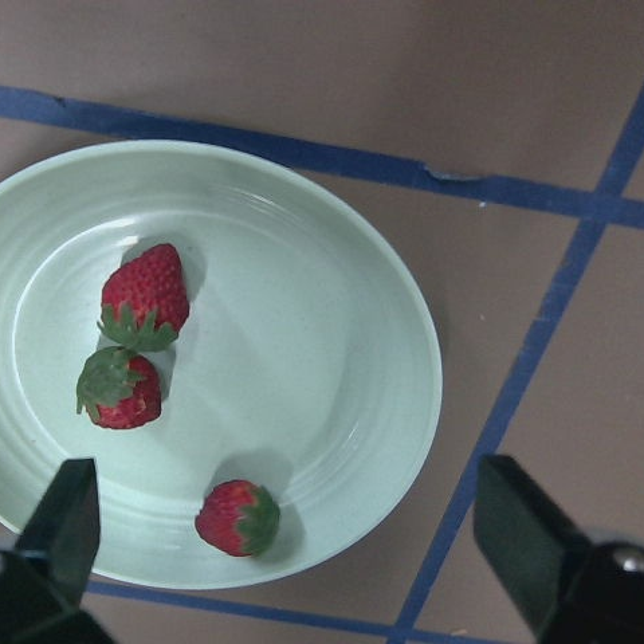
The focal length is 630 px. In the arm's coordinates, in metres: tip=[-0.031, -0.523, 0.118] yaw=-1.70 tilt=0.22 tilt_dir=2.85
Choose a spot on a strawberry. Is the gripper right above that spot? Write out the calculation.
Strawberry: at (236, 519)
Where the gripper would land: (283, 331)
Gap right in the picture ≈ -0.018 m
Gap up in the picture ≈ -0.079 m
Picture right, in the arm's axes = (cos(yaw), sin(yaw)) = (cos(-1.70), sin(-1.70)) = (-0.129, -0.992)
Picture up, in the arm's axes = (-sin(yaw), cos(yaw)) = (0.992, -0.129)
Move = gap right × picture right + gap up × picture up = -0.018 × (-0.129, -0.992) + (-0.079) × (0.992, -0.129) = (-0.076, 0.028) m
Target = tip + move = (-0.031, -0.523) + (-0.076, 0.028) = (-0.107, -0.495) m
Distance to move = √((-0.076)² + 0.028²) = 0.081 m
Lined up (within 0.02 m)? 0.081 ≥ 0.02, so no
